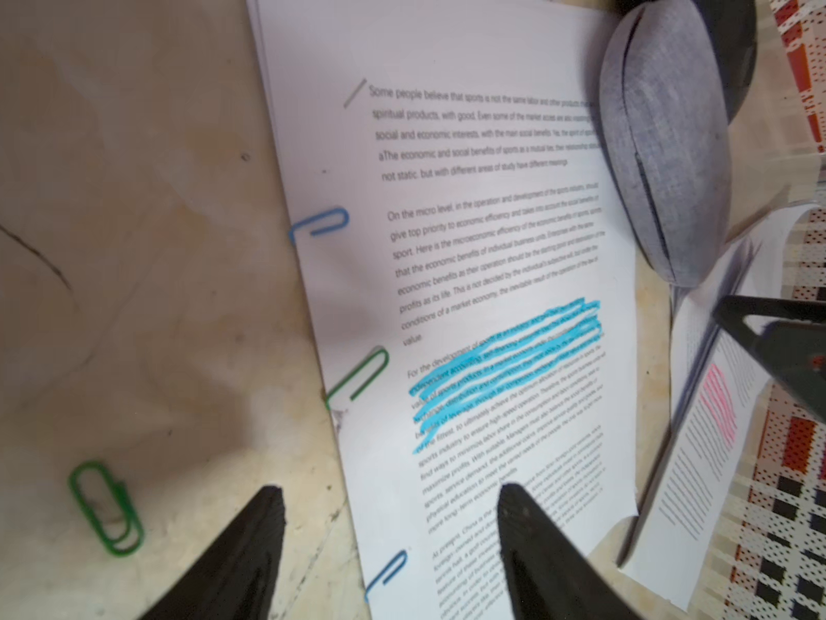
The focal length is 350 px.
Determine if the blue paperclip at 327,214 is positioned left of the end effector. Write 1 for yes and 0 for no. 1
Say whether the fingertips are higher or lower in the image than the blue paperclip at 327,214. Lower.
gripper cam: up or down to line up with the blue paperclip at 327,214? Up.
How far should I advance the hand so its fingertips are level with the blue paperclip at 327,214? 5.2 cm.
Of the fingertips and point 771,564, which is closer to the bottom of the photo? Point 771,564.
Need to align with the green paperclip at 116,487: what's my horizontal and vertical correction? Left 7.3 cm, up 0.6 cm.
